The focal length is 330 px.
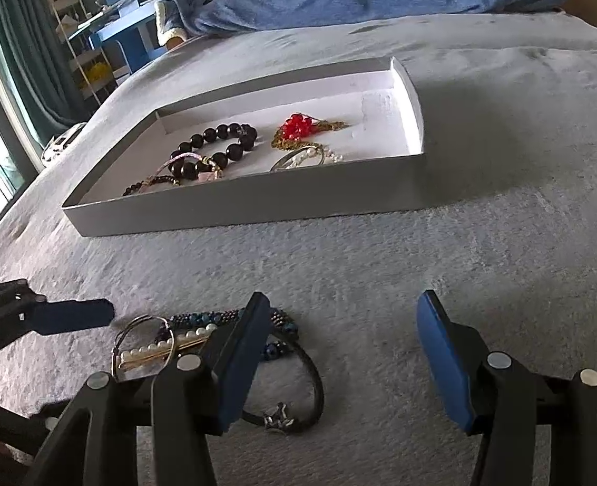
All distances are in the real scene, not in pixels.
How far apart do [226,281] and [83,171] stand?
374mm

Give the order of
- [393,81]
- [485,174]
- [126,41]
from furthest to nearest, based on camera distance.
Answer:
1. [126,41]
2. [393,81]
3. [485,174]

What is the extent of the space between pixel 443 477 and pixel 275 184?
158 mm

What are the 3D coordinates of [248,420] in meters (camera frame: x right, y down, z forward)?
(-0.022, 0.071, 0.115)

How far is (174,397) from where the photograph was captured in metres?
0.069

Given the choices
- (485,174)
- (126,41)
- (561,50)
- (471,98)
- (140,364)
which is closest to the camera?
(140,364)

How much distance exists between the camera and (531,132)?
0.638 feet

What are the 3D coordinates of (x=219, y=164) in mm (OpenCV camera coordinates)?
(-66, -63, 256)

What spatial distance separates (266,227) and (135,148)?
0.232m

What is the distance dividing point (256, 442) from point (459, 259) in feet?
0.397

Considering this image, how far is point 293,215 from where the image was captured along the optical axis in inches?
7.51

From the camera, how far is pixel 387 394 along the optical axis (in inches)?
4.32

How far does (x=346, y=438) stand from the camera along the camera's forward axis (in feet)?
0.335

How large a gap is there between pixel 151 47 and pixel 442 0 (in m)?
1.838

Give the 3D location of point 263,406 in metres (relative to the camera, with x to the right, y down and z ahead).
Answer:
(-0.016, 0.066, 0.120)

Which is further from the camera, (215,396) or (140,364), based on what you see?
(140,364)

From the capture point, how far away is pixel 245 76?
47.6 cm

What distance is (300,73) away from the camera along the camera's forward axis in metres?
0.303

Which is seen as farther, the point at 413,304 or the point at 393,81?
the point at 393,81

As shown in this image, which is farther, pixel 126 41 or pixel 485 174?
pixel 126 41

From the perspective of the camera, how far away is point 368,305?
140 millimetres

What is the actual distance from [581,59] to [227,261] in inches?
21.21

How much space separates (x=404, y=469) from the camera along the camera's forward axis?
8.7 cm
